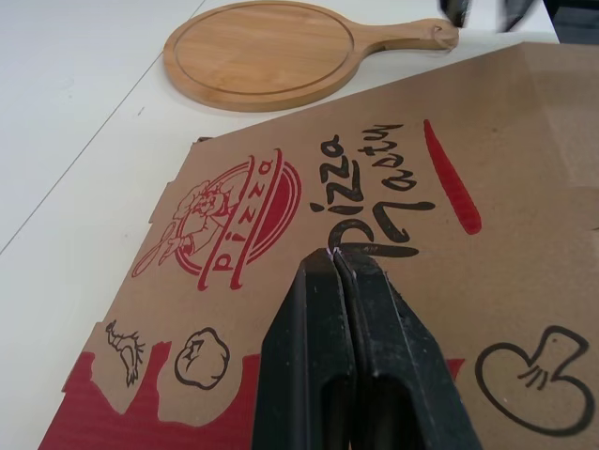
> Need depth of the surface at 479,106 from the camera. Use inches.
6
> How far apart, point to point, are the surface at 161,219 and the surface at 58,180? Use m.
0.14
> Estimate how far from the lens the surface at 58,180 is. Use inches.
11
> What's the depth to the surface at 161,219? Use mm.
197
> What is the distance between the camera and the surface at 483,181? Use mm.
120
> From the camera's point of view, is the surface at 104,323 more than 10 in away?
No
